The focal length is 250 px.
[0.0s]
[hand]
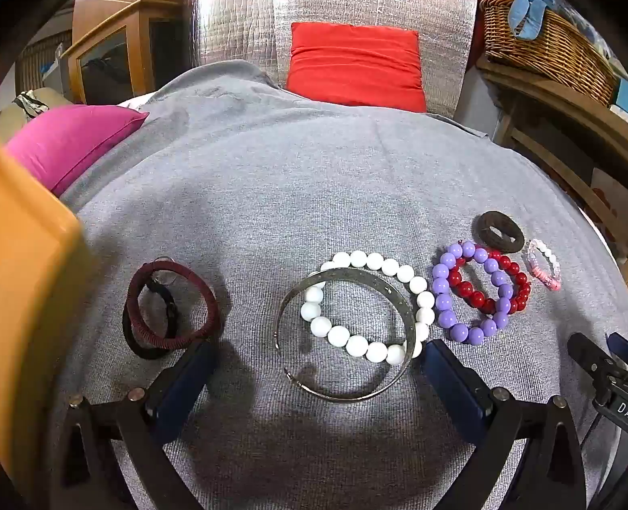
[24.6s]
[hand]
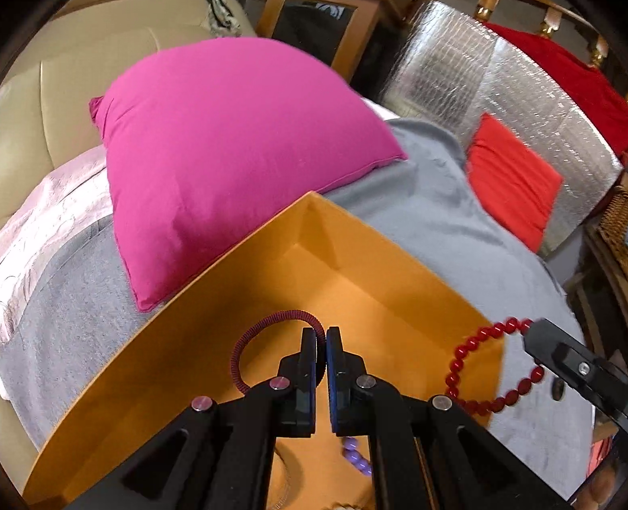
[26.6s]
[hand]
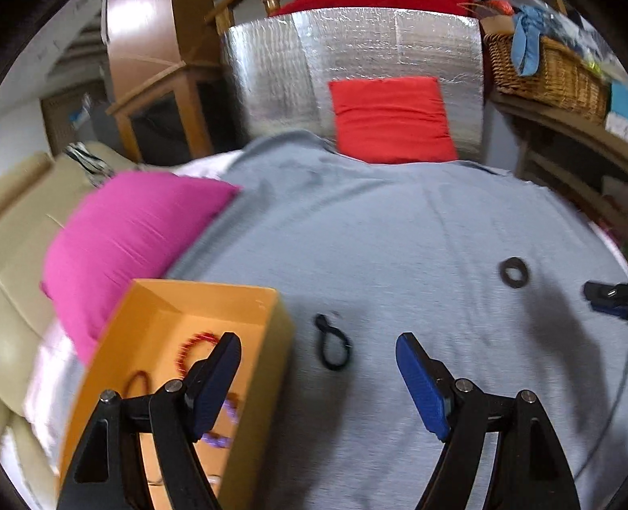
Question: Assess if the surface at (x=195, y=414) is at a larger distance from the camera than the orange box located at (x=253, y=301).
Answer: No

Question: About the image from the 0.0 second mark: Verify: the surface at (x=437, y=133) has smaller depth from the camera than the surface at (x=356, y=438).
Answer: No

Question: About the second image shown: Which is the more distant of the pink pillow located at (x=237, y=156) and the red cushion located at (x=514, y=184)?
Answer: The red cushion

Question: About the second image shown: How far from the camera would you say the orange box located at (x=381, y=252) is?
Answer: 177 mm

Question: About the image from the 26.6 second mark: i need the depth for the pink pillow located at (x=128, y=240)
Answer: 282 mm

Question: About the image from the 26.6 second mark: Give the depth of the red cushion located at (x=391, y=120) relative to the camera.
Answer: 686 mm

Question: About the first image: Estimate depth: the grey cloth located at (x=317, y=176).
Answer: 204 mm

